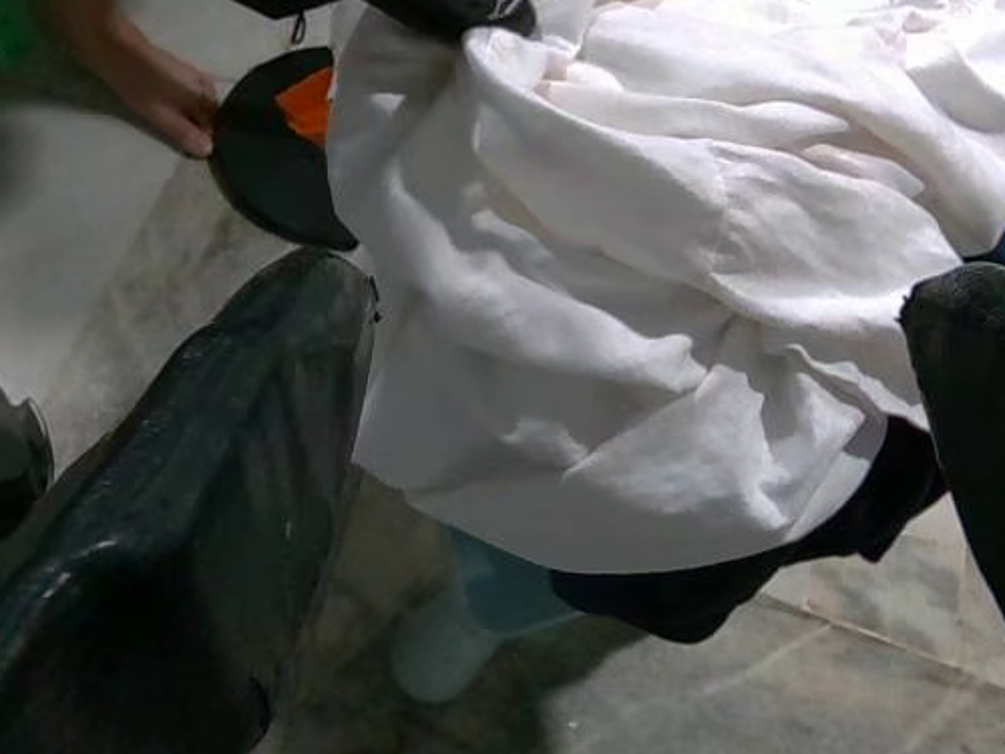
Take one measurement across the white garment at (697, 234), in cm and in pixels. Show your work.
Real span: about 22.0 cm
Endpoints: (337, 200), (959, 260)
Apparent span = sqrt((959 - 337)^2 + (260 - 200)^2) = 625 px
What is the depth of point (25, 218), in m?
0.892
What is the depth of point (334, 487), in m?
0.086
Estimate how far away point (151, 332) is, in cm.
87.0
